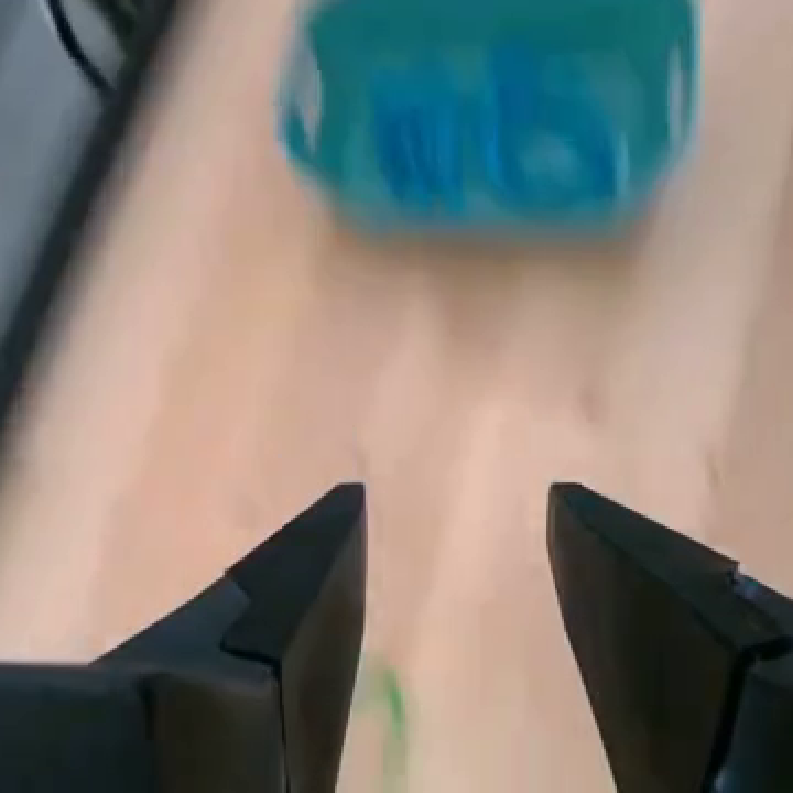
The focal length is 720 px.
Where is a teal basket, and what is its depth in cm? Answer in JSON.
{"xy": [487, 117], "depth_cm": 30.9}
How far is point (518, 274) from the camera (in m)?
0.30
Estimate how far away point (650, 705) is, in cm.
7.4
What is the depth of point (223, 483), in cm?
30.4
